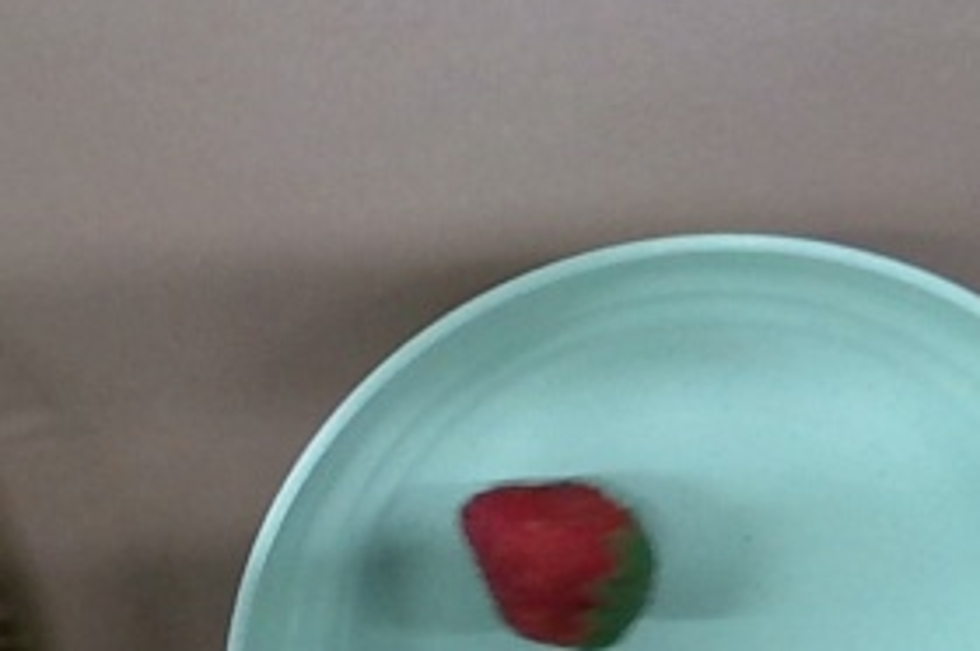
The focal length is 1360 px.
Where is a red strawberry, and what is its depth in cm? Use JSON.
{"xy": [561, 554], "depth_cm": 25.6}
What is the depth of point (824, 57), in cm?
27.3
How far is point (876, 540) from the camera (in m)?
0.280
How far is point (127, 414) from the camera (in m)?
0.290
